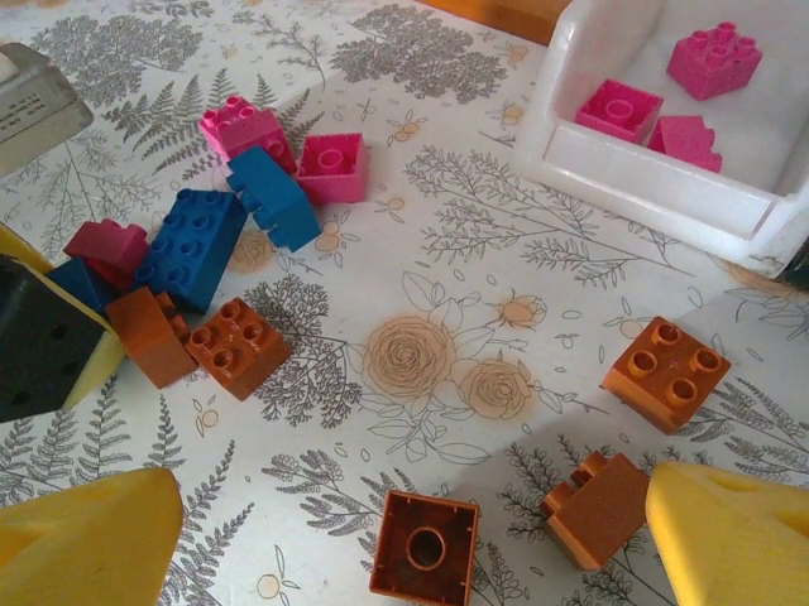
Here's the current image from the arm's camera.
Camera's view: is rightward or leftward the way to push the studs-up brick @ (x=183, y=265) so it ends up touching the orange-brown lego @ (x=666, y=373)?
rightward
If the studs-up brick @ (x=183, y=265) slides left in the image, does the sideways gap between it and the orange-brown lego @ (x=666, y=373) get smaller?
no
